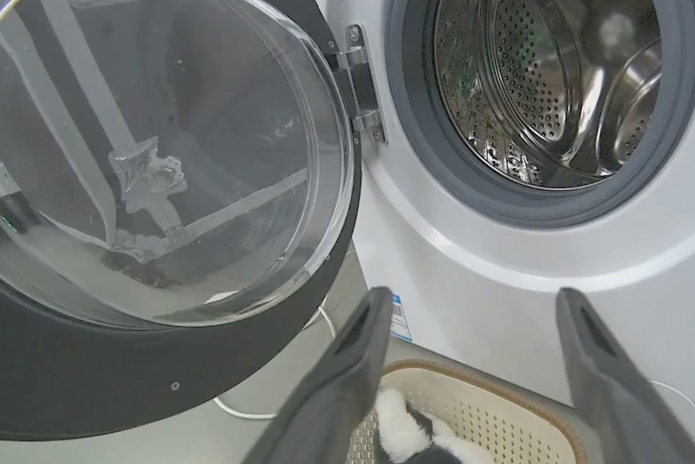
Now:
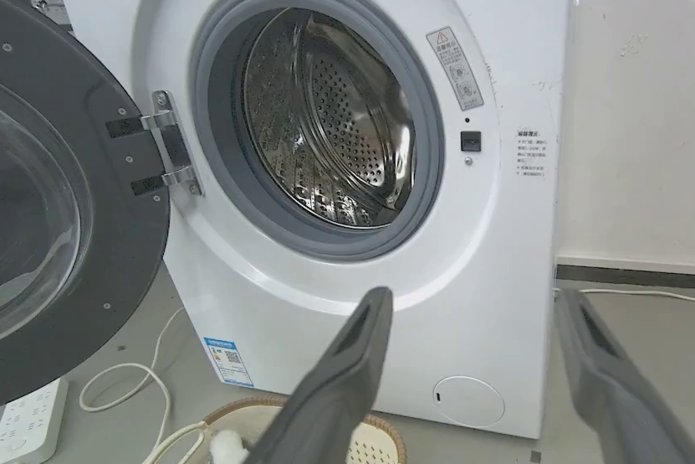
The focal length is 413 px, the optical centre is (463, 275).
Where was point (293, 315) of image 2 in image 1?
[464, 280]
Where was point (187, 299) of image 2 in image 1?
[359, 244]
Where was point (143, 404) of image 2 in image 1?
[315, 340]
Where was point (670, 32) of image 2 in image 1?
out of view
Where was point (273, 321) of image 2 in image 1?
[443, 283]
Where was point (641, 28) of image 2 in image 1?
out of view
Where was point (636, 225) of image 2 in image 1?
out of view
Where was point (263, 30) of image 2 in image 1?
out of view
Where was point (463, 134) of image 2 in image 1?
out of view
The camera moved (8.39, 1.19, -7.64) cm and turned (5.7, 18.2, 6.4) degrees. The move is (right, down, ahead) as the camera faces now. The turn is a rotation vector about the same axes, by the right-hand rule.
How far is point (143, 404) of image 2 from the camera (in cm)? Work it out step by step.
In image 1: (315, 340)
Lens distortion: too large to triangulate
Estimated depth: about 78.3 cm
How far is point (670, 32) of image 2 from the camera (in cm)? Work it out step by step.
In image 1: out of view, so can't triangulate
Estimated depth: about 77.6 cm
